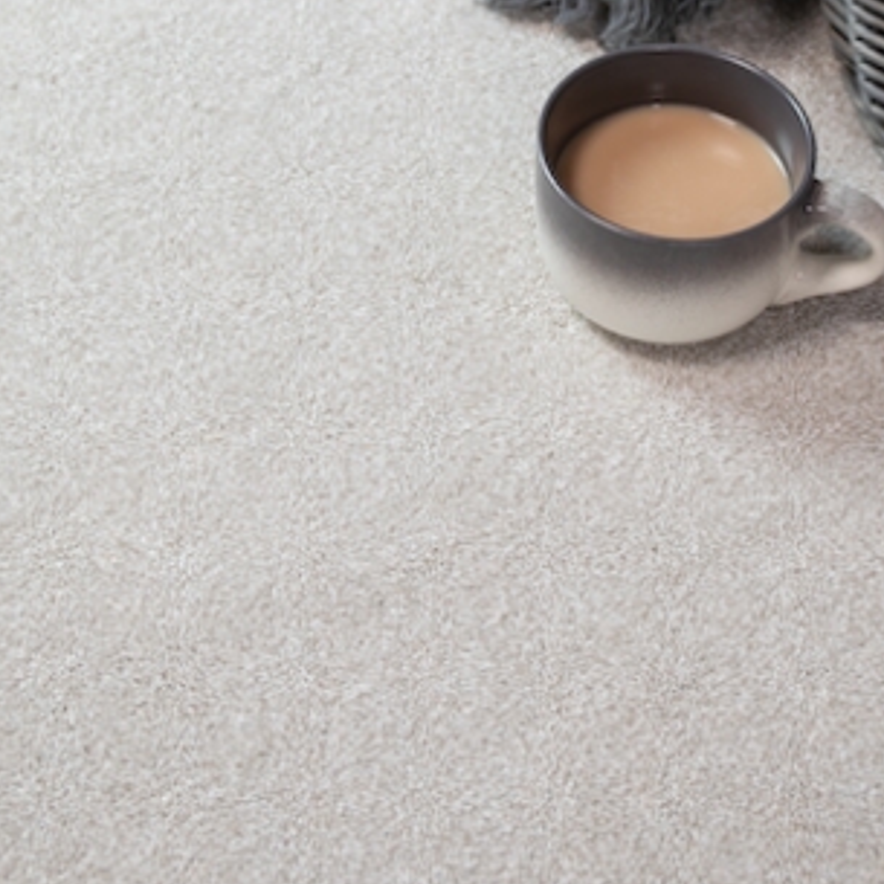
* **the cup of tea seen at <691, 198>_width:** 10.4 centimetres
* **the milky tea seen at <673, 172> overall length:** 8.2 centimetres
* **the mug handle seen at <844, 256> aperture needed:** 3.3 centimetres
